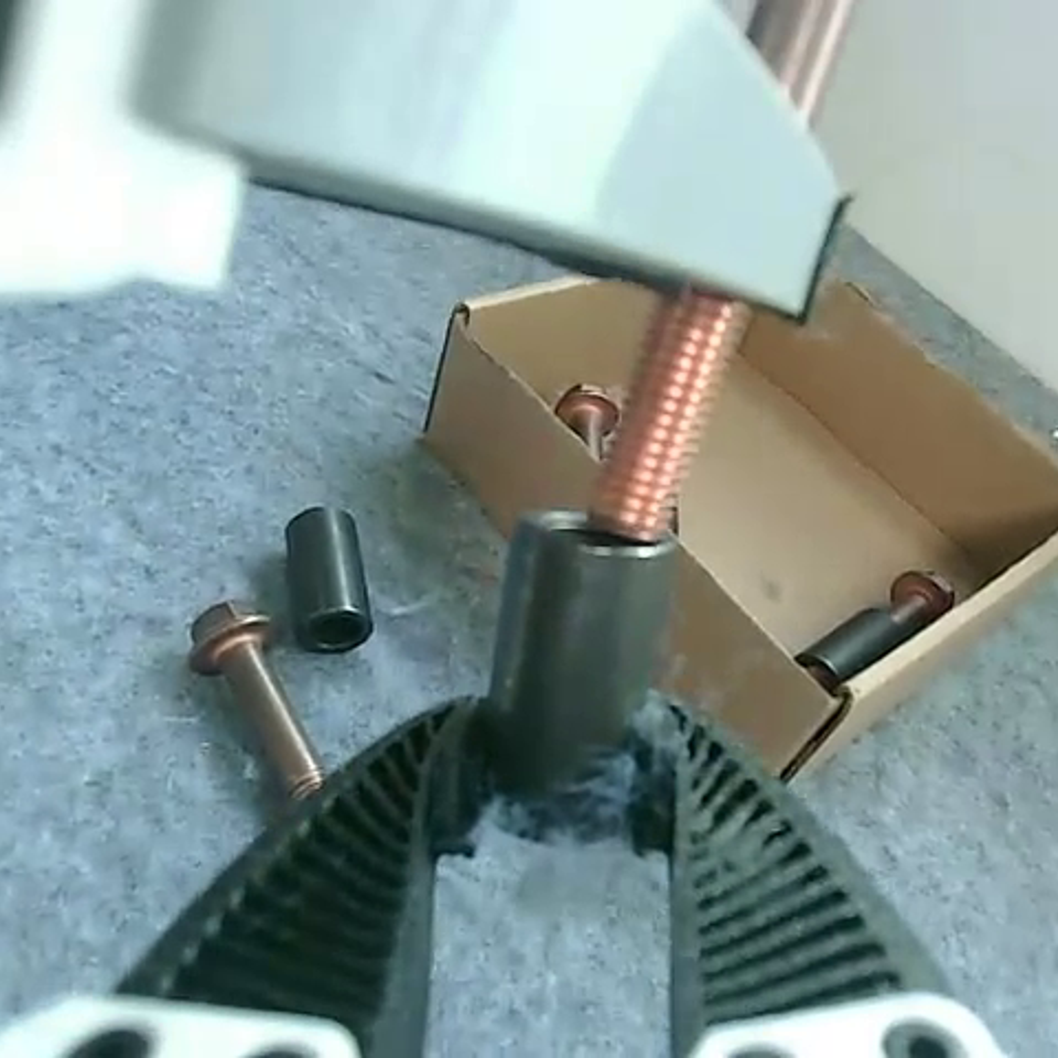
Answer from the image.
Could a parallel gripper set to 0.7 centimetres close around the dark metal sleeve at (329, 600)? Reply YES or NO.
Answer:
NO
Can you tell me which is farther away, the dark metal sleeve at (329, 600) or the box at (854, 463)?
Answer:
the box
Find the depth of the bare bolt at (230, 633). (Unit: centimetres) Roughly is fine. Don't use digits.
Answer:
twenty-two centimetres
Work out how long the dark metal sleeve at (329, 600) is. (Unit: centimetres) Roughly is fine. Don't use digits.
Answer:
four centimetres
